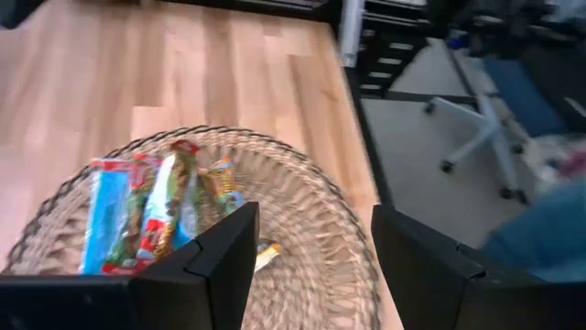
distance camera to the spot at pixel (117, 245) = 279 mm.
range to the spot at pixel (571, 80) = 1303 mm.
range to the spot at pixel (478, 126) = 2063 mm.
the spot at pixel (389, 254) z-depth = 93 mm.
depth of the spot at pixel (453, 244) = 75 mm.
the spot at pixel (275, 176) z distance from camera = 389 mm.
